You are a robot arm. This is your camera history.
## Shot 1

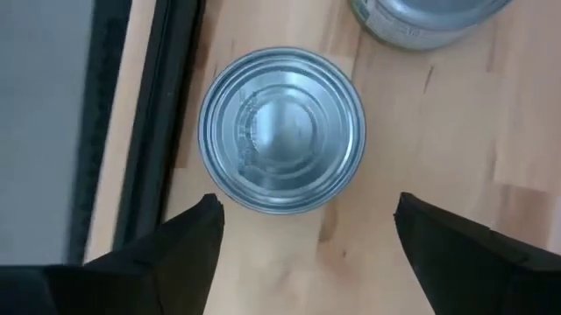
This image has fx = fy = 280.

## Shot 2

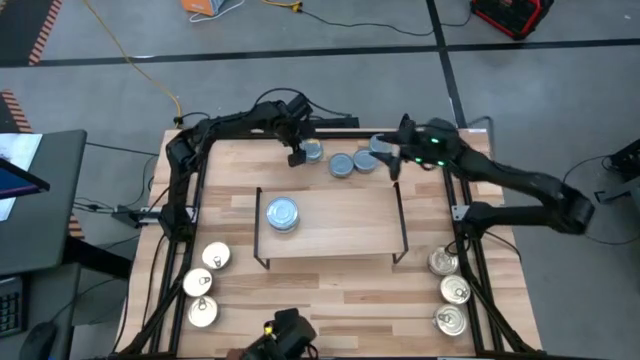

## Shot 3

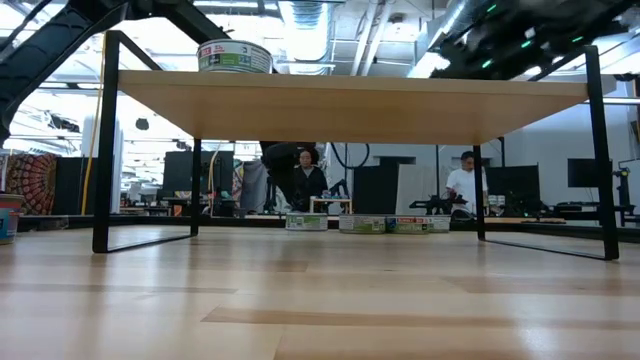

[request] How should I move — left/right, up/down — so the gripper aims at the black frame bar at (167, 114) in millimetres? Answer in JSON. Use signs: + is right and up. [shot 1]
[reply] {"right_mm": -78, "up_mm": 25}
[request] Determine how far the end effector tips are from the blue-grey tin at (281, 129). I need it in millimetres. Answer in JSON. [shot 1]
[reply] {"answer_mm": 48}
